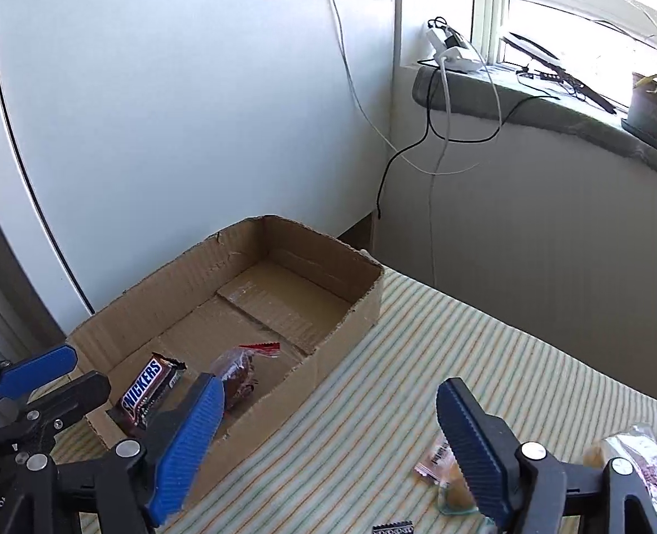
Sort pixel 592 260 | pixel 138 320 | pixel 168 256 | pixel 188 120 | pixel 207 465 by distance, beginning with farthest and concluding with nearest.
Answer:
pixel 592 260 → pixel 168 256 → pixel 188 120 → pixel 138 320 → pixel 207 465

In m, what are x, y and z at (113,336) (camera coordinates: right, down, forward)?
(-0.199, 0.061, 0.265)

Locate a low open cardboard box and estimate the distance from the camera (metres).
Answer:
[269, 429], 0.227 metres

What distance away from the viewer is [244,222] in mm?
359

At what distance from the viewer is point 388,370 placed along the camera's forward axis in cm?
28.4

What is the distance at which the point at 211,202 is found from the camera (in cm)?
39.3

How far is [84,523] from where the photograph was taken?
155 millimetres

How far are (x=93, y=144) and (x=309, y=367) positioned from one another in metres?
0.273

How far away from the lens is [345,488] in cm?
20.4

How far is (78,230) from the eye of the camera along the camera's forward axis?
10.37 inches

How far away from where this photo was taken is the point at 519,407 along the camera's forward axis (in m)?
0.246

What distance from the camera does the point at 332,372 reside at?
0.284 metres

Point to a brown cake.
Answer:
[235, 371]

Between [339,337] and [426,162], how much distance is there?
47.2 centimetres

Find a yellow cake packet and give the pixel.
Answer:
(642,468)

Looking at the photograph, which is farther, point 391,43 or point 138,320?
point 391,43

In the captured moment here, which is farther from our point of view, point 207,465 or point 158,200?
point 158,200

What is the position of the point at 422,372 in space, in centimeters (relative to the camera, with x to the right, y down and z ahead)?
(8.2, 9.1, 28.0)

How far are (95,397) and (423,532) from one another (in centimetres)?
22.0

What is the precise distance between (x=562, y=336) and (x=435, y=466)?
1.771ft
